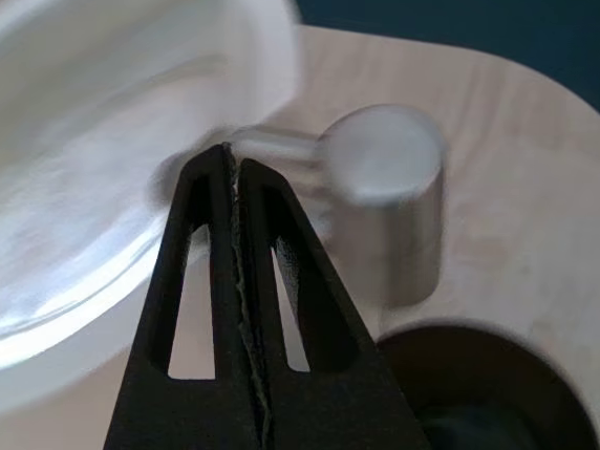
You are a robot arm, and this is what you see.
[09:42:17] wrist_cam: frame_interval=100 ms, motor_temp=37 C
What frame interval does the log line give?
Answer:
The frame interval is 100 ms.
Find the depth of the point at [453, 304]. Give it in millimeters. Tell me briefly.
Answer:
That's 412mm.
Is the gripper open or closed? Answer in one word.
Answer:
Closed
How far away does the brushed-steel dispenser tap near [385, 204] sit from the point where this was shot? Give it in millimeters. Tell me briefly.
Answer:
Somewhere near 137mm.
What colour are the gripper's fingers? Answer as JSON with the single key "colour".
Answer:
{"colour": "black"}
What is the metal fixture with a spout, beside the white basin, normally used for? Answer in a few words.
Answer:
dispensing water
